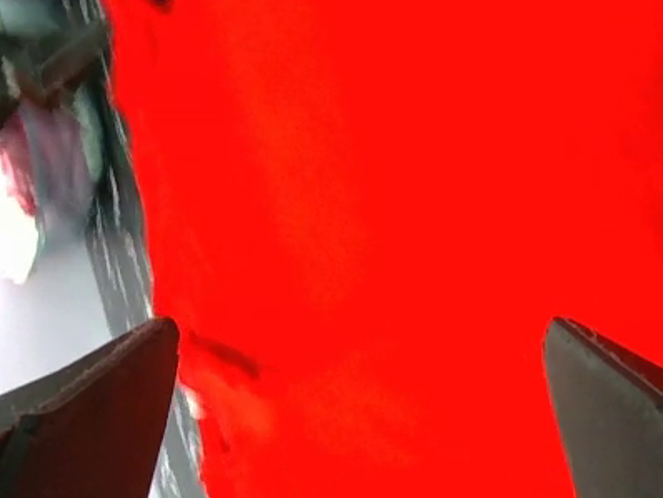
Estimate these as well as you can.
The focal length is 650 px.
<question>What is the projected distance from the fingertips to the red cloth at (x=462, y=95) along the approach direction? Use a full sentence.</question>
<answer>The approach-axis offset between the TCP and the red cloth at (x=462, y=95) is 11.2 centimeters.</answer>
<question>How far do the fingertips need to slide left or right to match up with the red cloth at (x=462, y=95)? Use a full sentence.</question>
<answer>The arm's lateral step to align the jaws with the red cloth at (x=462, y=95) is 3.7 centimeters right.</answer>
